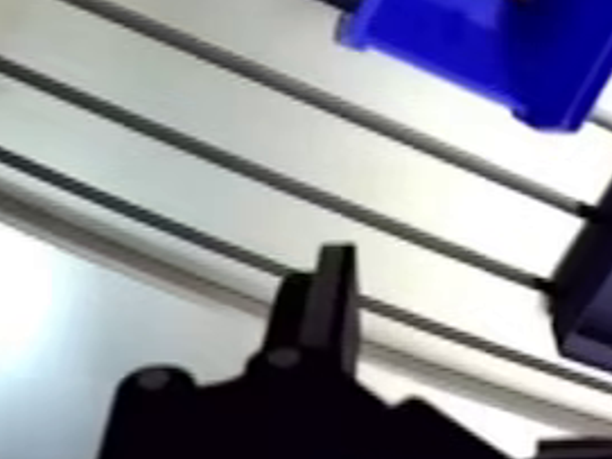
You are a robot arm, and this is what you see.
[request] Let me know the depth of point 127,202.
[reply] approx. 46.0 cm
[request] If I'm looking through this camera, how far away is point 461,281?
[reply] approx. 46.1 cm
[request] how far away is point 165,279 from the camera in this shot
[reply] approx. 46.6 cm
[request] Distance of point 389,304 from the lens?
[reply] approx. 48.0 cm
